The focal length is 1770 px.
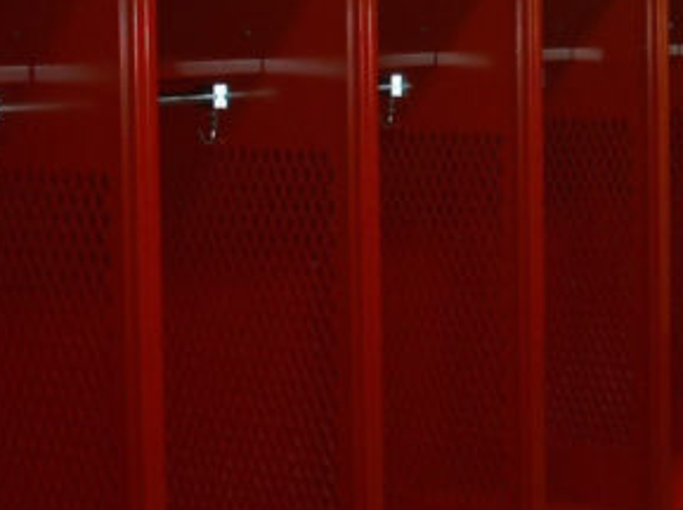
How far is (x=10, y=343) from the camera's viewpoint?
2762mm

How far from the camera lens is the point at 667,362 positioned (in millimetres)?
3861

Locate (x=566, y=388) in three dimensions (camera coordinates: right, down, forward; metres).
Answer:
(0.51, 0.30, 4.02)

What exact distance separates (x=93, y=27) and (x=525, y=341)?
1216 millimetres

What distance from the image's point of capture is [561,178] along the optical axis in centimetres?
400

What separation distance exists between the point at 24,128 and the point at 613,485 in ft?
5.84

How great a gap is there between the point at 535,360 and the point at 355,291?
0.59m

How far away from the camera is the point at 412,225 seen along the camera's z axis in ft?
11.7

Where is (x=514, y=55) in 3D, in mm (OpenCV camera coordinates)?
(328, -380, 3348)

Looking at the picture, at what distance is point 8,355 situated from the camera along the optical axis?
276 cm

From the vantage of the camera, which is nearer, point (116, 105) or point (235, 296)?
point (116, 105)

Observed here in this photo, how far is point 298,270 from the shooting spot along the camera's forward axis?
305 centimetres

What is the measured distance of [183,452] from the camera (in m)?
3.24

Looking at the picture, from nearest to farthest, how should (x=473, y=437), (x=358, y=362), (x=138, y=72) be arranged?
(x=138, y=72)
(x=358, y=362)
(x=473, y=437)

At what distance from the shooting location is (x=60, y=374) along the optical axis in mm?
2697

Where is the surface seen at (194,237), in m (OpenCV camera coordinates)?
(-0.26, -0.03, 3.21)

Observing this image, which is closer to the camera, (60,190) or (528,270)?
(60,190)

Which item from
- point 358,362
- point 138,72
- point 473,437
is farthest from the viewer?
point 473,437

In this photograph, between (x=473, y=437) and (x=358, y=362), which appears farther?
(x=473, y=437)

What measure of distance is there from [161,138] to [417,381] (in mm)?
764

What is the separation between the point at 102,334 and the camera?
2.62 m

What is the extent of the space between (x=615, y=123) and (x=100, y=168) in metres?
1.65

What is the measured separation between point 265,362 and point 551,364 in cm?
111
